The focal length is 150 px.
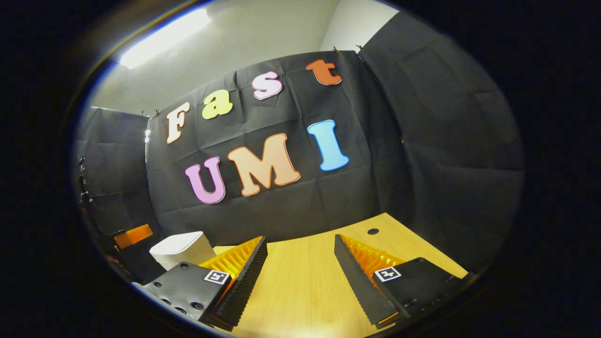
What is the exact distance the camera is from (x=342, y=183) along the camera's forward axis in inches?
27.54

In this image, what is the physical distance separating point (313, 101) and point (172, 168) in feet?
2.992

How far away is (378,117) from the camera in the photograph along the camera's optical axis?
0.628 m

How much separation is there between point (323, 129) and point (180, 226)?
1.115m

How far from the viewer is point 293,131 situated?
66.6 centimetres

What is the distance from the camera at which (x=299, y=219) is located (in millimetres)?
745

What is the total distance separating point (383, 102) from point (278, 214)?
33.99 inches

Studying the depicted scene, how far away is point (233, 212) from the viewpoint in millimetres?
750

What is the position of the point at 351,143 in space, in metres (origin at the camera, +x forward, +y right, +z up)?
(0.666, 0.258, 0.211)

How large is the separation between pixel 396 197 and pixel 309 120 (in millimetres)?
643

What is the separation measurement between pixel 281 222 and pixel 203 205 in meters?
0.452

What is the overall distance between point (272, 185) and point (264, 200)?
91 mm

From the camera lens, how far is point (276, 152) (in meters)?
0.687

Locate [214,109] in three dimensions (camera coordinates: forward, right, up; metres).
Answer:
(0.661, -0.441, 0.454)

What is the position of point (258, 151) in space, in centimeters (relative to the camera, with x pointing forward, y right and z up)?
(68.9, -17.4, 17.1)

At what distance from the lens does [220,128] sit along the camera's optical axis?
0.677 metres

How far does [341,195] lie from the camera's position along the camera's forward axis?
0.712m

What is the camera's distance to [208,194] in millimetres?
738
